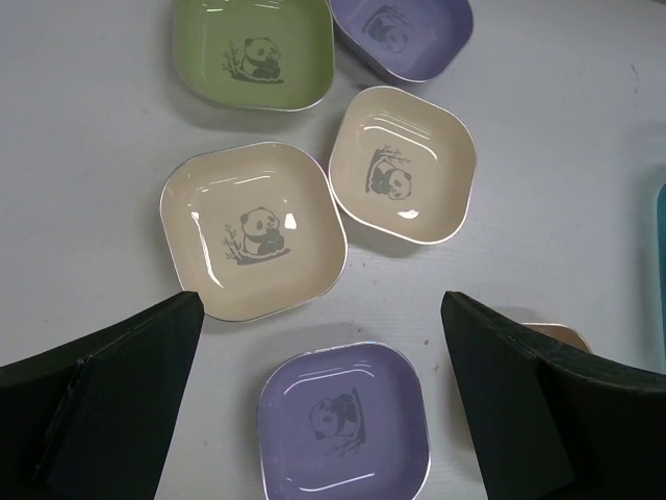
### Tell me the width of the cream panda-printed plate at [257, 240] in the real world. Reply in plain English.
The cream panda-printed plate at [257, 240] has a width of 147 millimetres.

### dist the lavender plate at [340, 411] to the green plate at [244, 52]? Reply in plain English.
distance from the lavender plate at [340, 411] to the green plate at [244, 52] is roughly 350 millimetres

